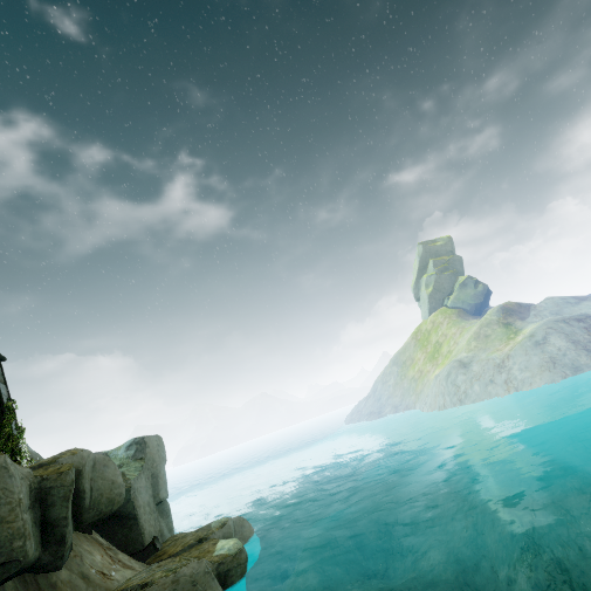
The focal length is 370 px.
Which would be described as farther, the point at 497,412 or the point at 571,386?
the point at 497,412

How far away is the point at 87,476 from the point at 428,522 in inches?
902

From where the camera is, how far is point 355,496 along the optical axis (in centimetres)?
3534

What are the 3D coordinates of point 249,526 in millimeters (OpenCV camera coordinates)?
(-1814, 9556, 15159)

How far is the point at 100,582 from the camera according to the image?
978cm

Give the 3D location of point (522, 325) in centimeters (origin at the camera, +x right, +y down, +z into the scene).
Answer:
(2272, 312, 3566)

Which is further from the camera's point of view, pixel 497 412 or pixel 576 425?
pixel 497 412

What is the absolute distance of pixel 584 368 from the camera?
2648 centimetres

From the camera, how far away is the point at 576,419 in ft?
73.2

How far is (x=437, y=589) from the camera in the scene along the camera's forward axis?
1880cm

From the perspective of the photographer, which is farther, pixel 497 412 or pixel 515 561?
pixel 497 412

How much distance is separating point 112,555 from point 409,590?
16034 millimetres

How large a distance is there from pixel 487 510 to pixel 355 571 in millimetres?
9562

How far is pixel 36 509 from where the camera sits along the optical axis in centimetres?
929

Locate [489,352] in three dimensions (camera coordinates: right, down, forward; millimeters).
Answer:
(18825, 5610, 34582)

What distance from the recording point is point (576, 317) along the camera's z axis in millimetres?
31356

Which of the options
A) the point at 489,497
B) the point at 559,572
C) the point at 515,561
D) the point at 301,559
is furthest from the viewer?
the point at 301,559

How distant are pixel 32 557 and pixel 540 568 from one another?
69.1 feet

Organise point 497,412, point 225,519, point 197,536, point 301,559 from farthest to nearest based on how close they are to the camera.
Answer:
1. point 497,412
2. point 301,559
3. point 225,519
4. point 197,536

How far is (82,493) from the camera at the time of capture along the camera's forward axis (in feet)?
37.3

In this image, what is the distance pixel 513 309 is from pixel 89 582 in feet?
139

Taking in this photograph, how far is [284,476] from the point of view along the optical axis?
54.1m

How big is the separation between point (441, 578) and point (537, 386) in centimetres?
1559
